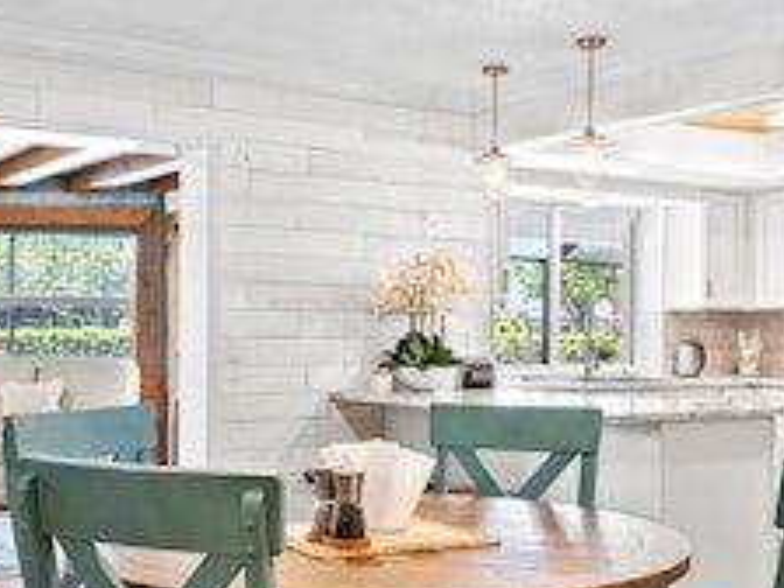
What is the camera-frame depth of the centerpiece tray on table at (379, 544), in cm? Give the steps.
Opposite edges: (286, 547), (480, 532)
True size parallel to the image plane ≈ 36.7 cm
Size in pixels = √((480 - 286)² + (547 - 532)²) = 195 px
Focal length ≈ 1280 px
Depth = focal length · true size / size in pixels = 1280 · 36.7 / 195 = 240.9 cm
